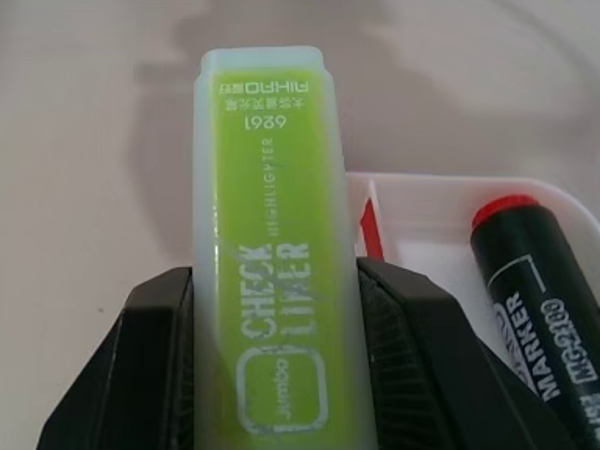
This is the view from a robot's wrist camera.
For this image, determine the depth of the spot at (39, 344). Answer: 12.4 cm
how far is it the spot at (153, 97) to the spot at (96, 310) Answer: 8.4 cm
Please give distance of the spot at (39, 344) from the spot at (196, 202). Answer: 5.3 cm
The spot at (196, 202) — depth? Answer: 10.1 cm
